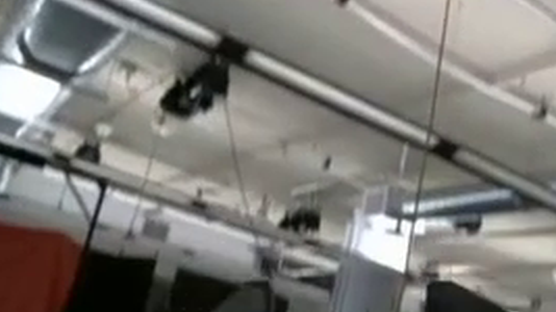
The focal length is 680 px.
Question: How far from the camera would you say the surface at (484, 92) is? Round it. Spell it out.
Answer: four hundred forty-nine centimetres

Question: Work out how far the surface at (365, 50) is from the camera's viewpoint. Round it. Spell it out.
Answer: four hundred thirty-eight centimetres

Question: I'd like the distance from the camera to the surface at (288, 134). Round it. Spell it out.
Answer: four hundred sixty-two centimetres

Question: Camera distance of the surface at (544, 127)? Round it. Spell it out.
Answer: four hundred seventy-two centimetres

